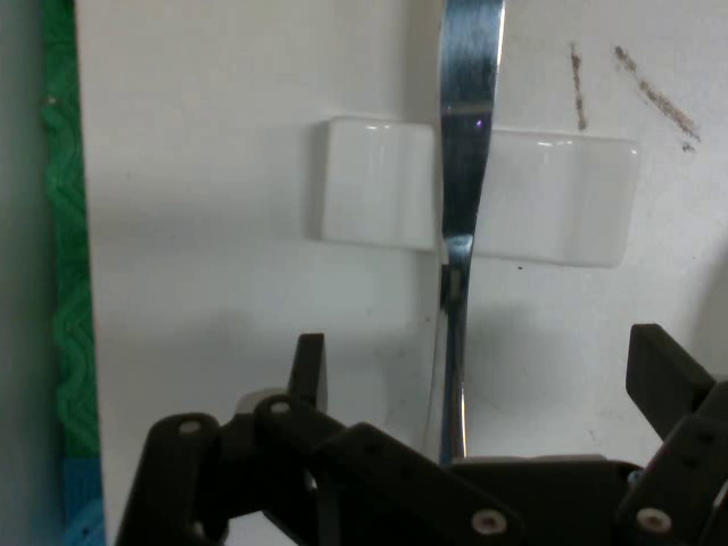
Let me know the depth of the point at <512, 248>.
A) 0.11 m
B) 0.02 m
C) 0.05 m
D) 0.24 m
D
Can you tell how far the point at <416, 404> is from the camera?
A) 0.26 m
B) 0.13 m
C) 0.49 m
D) 0.07 m
A
How far from the camera would you say the point at <306, 54> is?
A) 0.25 m
B) 0.49 m
A
How far does the camera sit from the point at <236, 339>?
A) 0.26 m
B) 0.18 m
C) 0.37 m
D) 0.12 m
A
The point at <445, 61> — depth?
A) 0.24 m
B) 0.47 m
A
What depth would a depth sensor at the camera report for the point at <379, 97>?
A) 0.43 m
B) 0.76 m
C) 0.25 m
D) 1.32 m
C
Estimate the camera's range to the point at <184, 90>.
A) 0.25 m
B) 0.43 m
A
Please estimate how far the point at <512, 248> lies from the point at <445, 61>.
A) 0.03 m
B) 0.01 m
C) 0.07 m
C
